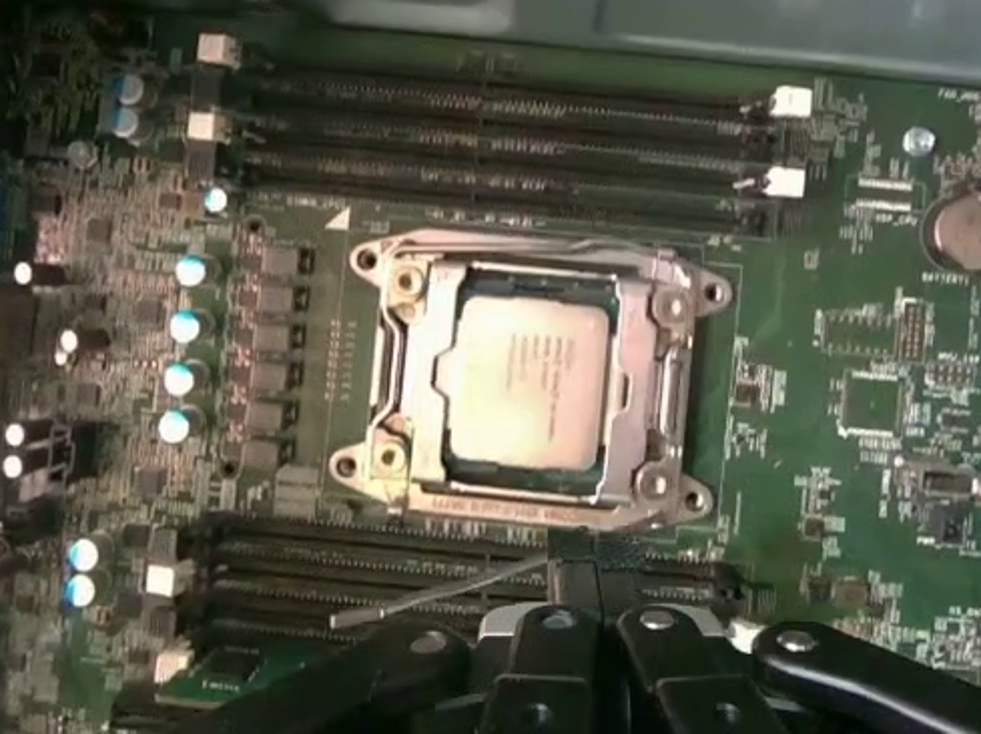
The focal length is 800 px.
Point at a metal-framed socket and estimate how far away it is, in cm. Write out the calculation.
Pixel: (673, 376)
Edge pixels: (373, 364), (688, 394)
Size in pixels = √((688 − 373)² + (394 − 364)²) = 316 px
Real size ≈ 8.5 cm
Distance from the camera = focal length × real size ÷ size in pixels = 800 × 8.5 ÷ 316 = 21.5 cm
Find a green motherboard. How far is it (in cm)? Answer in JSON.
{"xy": [869, 376], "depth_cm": 21.6}
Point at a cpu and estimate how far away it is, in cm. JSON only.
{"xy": [530, 372], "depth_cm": 20.8}
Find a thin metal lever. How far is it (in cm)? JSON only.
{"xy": [438, 592], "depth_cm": 21.1}
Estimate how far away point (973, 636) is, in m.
0.213
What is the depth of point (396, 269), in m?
0.212
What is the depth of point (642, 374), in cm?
20.9
